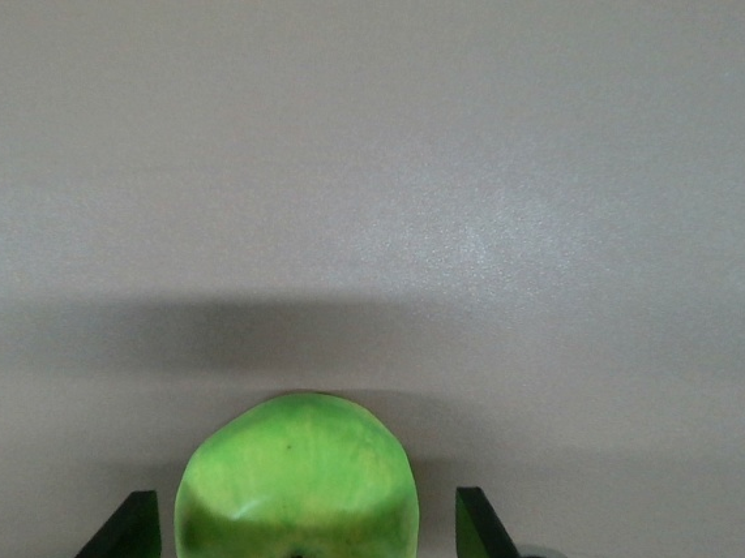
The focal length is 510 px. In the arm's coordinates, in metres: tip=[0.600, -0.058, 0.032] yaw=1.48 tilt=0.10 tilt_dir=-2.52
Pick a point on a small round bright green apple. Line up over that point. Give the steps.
Small round bright green apple: pixel (299, 513)
Going straight down, the gripper lands at: (307, 498)
Error right in the image: about 0.001 m
Error up in the image: about 0.007 m, after correcting for the viewing angle (in raw pixels, the point is below the landing spot)
Image right, in the arm's axes = (cos(yaw), sin(yaw)) = (cos(1.48), sin(1.48)) = (0.091, 0.996)
Image up, in the arm's axes = (-sin(yaw), cos(yaw)) = (-0.996, 0.091)
Move = error right * image right + error up * image up = 0.001 * (0.091, 0.996) + 0.007 * (-0.996, 0.091) = (-0.007, 0.002) m
Goal = tip + move = (0.600, -0.058) + (-0.007, 0.002) = (0.593, -0.056) m
Length of the move = sqrt((-0.007)^2 + 0.002^2) = 0.007 m
Lined up already (within 0.02 m)? 0.007 < 0.02, so yes
